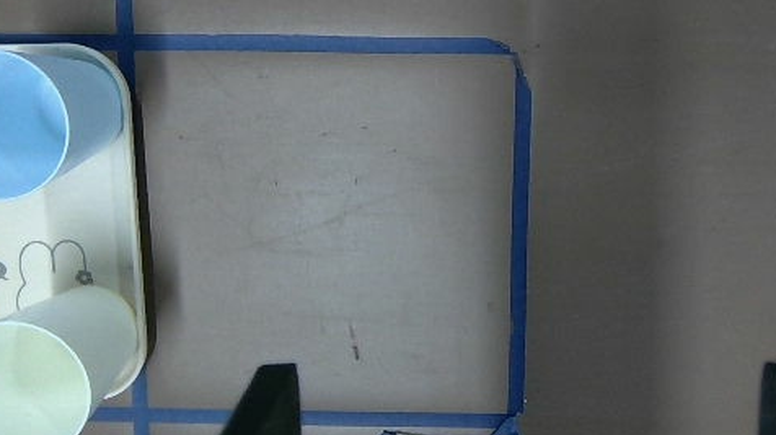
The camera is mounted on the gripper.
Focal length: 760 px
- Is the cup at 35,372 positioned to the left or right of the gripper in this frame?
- left
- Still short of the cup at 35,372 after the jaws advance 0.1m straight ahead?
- yes
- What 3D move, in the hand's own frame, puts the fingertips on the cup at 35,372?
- left: 0.282m, down: 0.135m, forward: 0.278m
